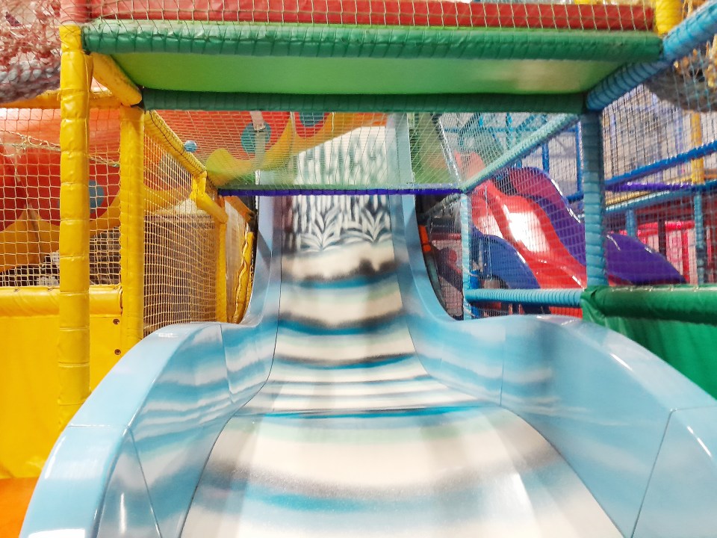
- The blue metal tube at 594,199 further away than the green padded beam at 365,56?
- yes
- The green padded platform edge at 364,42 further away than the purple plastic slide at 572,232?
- no
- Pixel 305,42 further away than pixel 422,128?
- no
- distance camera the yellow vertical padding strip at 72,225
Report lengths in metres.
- 1.89 m or so.
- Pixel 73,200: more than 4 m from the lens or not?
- no
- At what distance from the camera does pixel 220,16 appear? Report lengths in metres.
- It's roughly 1.90 m from the lens.
